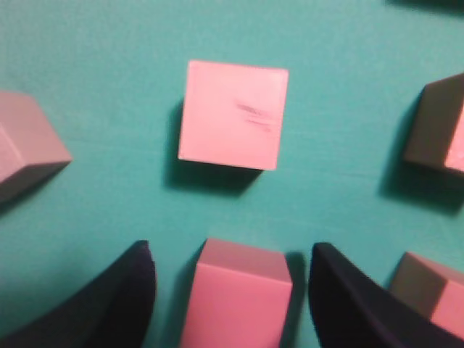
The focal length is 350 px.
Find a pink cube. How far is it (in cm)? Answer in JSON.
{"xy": [242, 282], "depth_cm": 11.1}
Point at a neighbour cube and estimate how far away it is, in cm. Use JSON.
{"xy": [436, 144], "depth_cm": 11.4}
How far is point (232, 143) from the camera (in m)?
0.11
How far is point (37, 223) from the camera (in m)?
0.14
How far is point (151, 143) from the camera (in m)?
0.14
